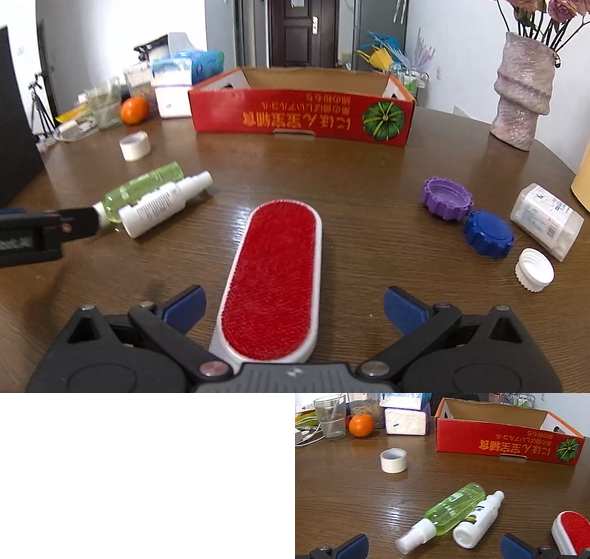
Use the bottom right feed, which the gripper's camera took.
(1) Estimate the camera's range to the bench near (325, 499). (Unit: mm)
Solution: 279 mm
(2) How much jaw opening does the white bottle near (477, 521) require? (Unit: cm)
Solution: 3 cm
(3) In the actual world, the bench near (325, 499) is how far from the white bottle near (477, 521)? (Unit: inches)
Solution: 9 in
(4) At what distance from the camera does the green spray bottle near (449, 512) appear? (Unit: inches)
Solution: 9 in
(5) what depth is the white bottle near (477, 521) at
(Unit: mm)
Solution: 213 mm
